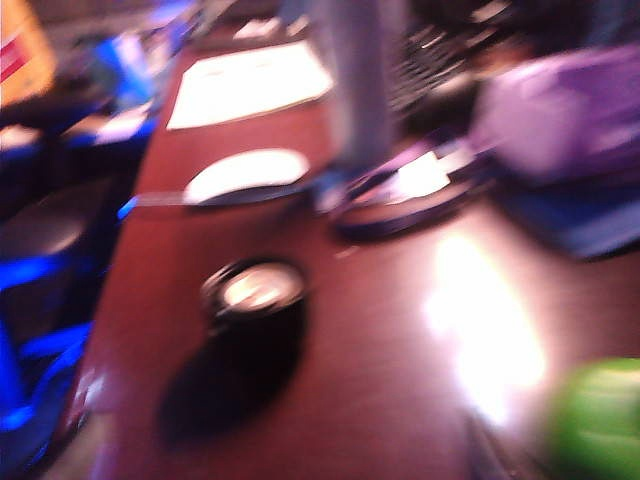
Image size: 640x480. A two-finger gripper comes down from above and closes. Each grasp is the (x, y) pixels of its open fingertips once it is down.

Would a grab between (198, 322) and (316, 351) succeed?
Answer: Yes

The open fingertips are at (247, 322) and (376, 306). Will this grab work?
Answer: No

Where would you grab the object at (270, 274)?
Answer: [[197, 339], [329, 299]]

